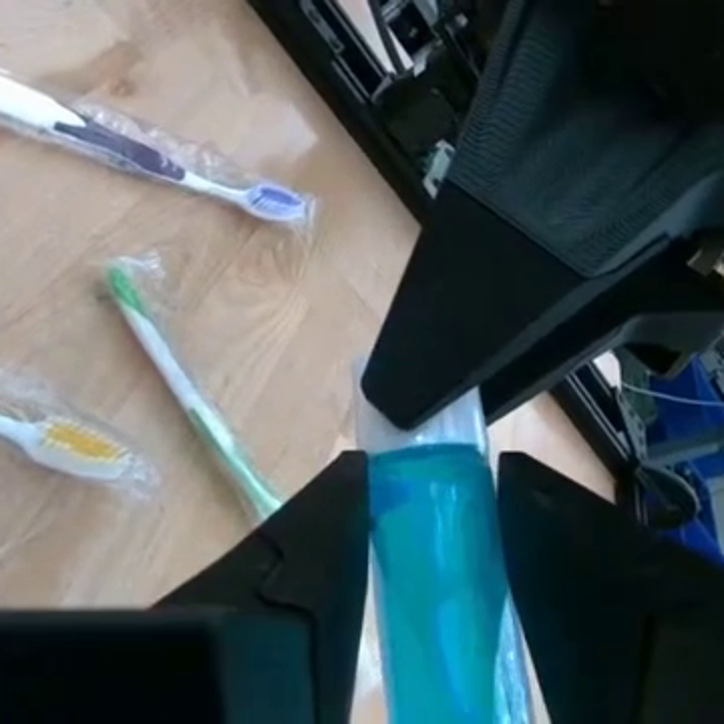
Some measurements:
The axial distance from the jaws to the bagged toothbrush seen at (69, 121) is 0.176m.
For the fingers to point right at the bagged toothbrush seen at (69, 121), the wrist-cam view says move up.
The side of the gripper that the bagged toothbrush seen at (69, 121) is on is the left.
